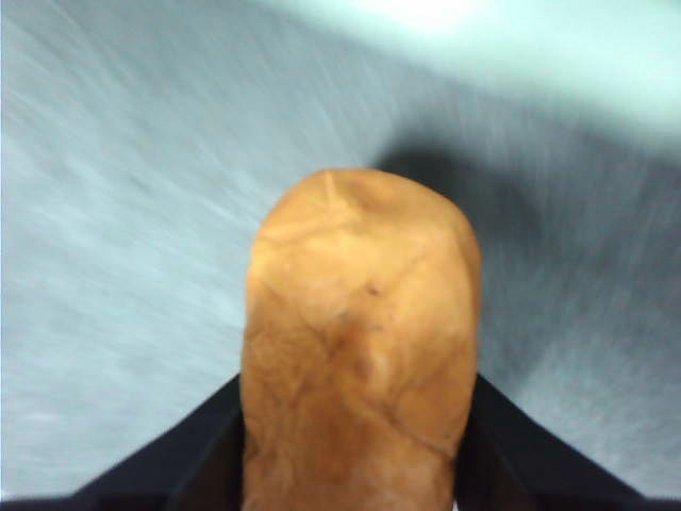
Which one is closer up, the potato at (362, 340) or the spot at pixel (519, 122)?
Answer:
the potato at (362, 340)
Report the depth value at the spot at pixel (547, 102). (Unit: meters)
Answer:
about 0.141 m
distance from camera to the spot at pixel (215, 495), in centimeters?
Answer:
about 8.4 cm
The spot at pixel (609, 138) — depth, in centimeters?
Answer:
about 13.8 cm
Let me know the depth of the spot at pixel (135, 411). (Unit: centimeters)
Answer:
about 18.7 cm
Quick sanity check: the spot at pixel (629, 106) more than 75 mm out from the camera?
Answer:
yep
